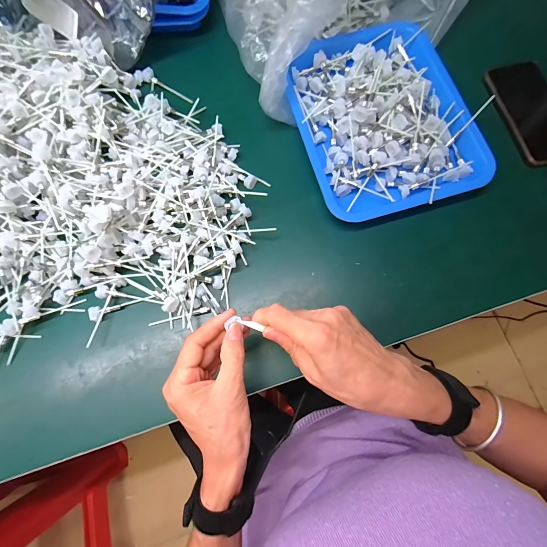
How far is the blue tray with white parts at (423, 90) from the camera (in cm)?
40.0
